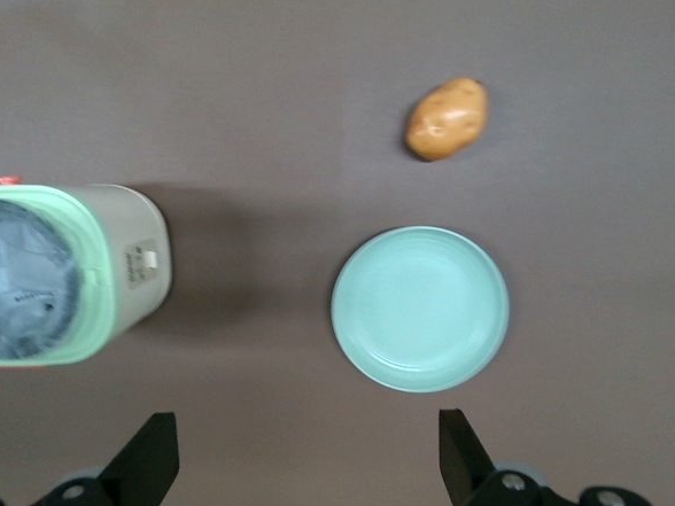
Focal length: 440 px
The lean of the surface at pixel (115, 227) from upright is 5 degrees.
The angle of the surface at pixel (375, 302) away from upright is 88 degrees.
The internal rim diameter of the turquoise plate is 189 millimeters.
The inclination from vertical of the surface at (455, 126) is 77 degrees.
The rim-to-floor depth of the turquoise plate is 14 millimeters.
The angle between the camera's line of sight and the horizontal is 80 degrees.
